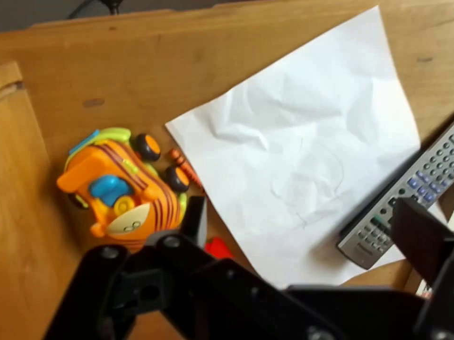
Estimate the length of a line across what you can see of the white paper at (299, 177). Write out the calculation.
Real span ≈ 21.7 cm
Edge pixels: (224, 221), (412, 113)
Span in pixels = √((412 − 224)² + (221 − 113)²) = 217 px
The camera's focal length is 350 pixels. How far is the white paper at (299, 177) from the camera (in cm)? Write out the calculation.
Depth = focal length × real span ÷ span in pixels = 350 × 21.7 ÷ 217 = 35.0 cm
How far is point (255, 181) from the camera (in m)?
0.355
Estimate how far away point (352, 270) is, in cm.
41.5
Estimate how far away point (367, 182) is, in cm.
36.7
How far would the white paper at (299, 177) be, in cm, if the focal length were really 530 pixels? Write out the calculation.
Depth = focal length × real span ÷ span in pixels = 530 × 21.7 ÷ 217 = 53.0 cm
